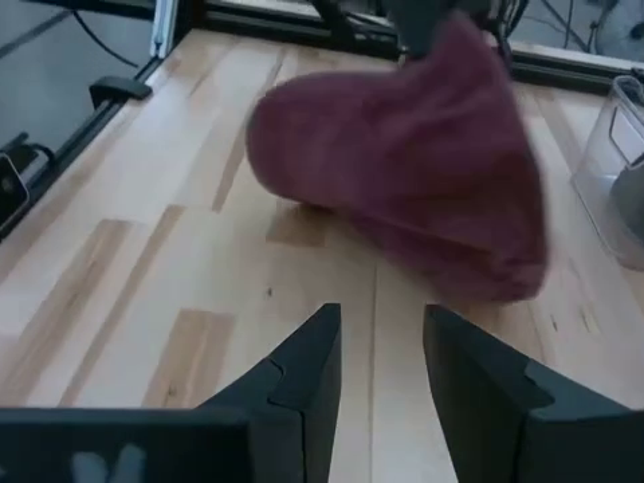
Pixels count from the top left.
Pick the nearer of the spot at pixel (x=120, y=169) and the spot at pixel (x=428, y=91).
spot at pixel (x=428, y=91)
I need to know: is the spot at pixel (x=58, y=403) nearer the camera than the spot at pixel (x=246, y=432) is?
nope
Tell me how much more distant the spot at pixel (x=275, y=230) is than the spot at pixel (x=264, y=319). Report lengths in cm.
6.2
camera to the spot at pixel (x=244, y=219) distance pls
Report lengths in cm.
36.5
